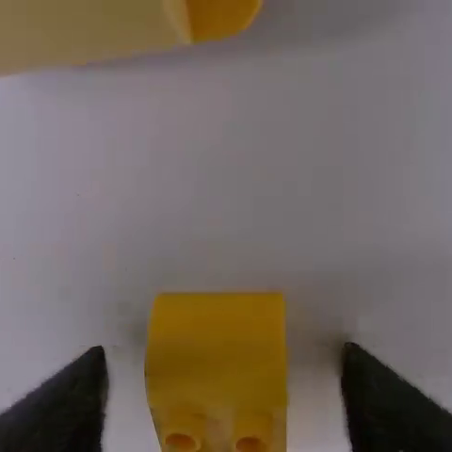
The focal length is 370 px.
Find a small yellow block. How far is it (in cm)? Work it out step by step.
Pixel: (215, 349)
Endpoints: (144, 371), (285, 371)
Size in the image = 285 - 144 = 141 px
True size: about 3.0 cm
Depth = focal length * true size / size in the image = 370 * 3.0 / 141 = 7.9 cm
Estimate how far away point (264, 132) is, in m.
0.071
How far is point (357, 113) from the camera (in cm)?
6.8
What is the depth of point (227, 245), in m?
0.085
